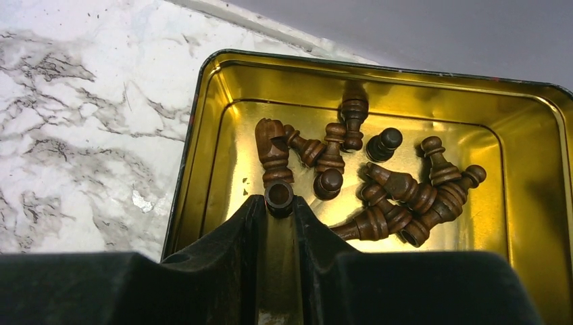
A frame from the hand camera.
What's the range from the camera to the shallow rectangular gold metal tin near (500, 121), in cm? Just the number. 16
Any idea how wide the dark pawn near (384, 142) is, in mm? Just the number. 14
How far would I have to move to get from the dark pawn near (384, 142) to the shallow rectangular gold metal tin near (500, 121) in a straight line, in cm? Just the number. 7
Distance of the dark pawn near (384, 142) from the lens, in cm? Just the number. 15
